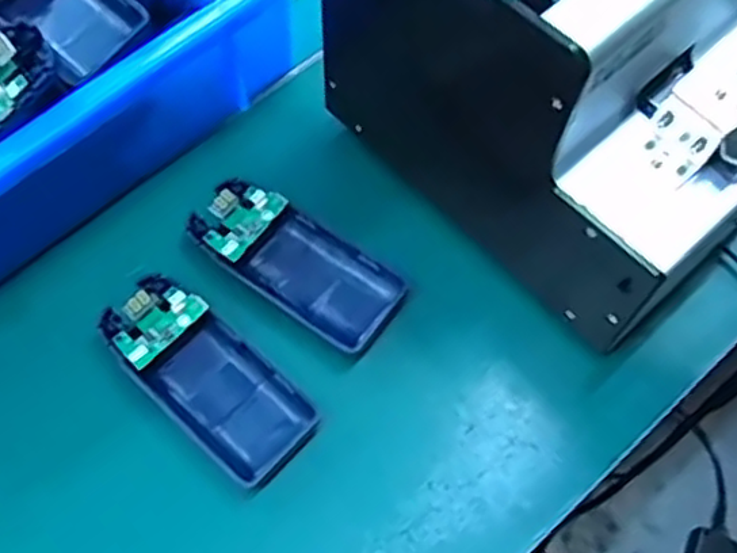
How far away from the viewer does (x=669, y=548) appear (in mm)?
1042

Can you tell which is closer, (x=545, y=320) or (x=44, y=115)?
(x=44, y=115)

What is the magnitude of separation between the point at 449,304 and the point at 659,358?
0.098 metres

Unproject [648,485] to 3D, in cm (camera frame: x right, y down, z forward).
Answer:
(36.5, 27.4, 106.9)

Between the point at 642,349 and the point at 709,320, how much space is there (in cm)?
3.4

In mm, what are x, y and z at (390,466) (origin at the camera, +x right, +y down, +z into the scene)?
(9, 79, 332)

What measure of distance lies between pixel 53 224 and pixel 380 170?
0.160m

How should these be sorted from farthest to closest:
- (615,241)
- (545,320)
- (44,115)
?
(545,320), (44,115), (615,241)

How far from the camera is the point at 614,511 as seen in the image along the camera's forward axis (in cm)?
105.5

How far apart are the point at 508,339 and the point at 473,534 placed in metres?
0.086

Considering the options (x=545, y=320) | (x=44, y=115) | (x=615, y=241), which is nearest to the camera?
(x=615, y=241)

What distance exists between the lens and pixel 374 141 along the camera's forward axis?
15.31 inches

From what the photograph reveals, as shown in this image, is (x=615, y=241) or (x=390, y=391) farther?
(x=390, y=391)

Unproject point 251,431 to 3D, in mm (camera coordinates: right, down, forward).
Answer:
(-49, 65, 332)

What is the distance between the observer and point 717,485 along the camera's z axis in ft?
3.545

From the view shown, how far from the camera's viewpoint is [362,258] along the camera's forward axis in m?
0.366

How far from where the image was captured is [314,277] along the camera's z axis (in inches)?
14.53

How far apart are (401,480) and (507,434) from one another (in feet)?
0.160

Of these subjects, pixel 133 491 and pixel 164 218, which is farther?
pixel 164 218

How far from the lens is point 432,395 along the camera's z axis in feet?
1.129

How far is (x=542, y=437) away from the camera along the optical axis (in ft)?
1.122

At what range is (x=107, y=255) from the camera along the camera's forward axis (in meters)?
0.381

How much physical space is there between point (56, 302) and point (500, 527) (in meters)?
0.222
